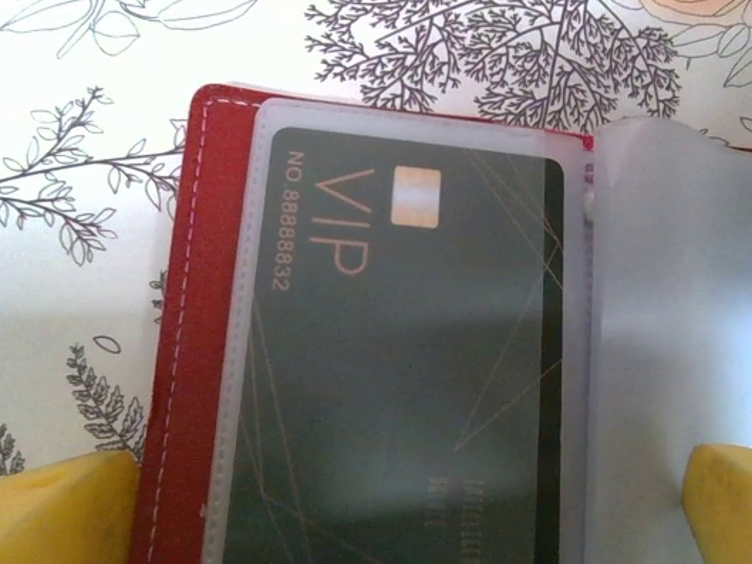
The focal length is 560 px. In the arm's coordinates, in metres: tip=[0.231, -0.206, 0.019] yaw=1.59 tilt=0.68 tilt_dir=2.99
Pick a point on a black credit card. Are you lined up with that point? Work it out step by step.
Black credit card: at (398, 462)
Going straight down, the gripper lands at: (412, 473)
Offset right in the image ≈ -0.002 m
Offset up in the image ≈ 0.001 m
Image right, in the arm's axes = (cos(yaw), sin(yaw)) = (cos(1.59), sin(1.59)) = (-0.019, 1.000)
Image up, in the arm's axes = (-sin(yaw), cos(yaw)) = (-1.000, -0.019)
Move = offset right × image right + offset up × image up = -0.002 × (-0.019, 1.000) + 0.001 × (-1.000, -0.019) = (-0.001, -0.002) m
Target = tip + move = (0.231, -0.206) + (-0.001, -0.002) = (0.230, -0.208) m
Distance to move = √((-0.001)² + (-0.002)²) = 0.002 m
Lined up (within 0.02 m)? 0.002 < 0.02, so yes
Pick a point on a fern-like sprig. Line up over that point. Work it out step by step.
Fern-like sprig: at (117, 425)
Going straight down, the gripper lands at: (412, 473)
Offset right in the image ≈ -0.051 m
Offset up in the image ≈ 0.008 m
Image right, in the arm's axes = (cos(yaw), sin(yaw)) = (cos(1.59), sin(1.59)) = (-0.019, 1.000)
Image up, in the arm's axes = (-sin(yaw), cos(yaw)) = (-1.000, -0.019)
Move = offset right × image right + offset up × image up = -0.051 × (-0.019, 1.000) + 0.008 × (-1.000, -0.019) = (-0.007, -0.051) m
Target = tip + move = (0.231, -0.206) + (-0.007, -0.051) = (0.224, -0.257) m
Distance to move = √((-0.007)² + (-0.051)²) = 0.051 m
Lined up before moving (within 0.02 m)? 0.051 ≥ 0.02, so no
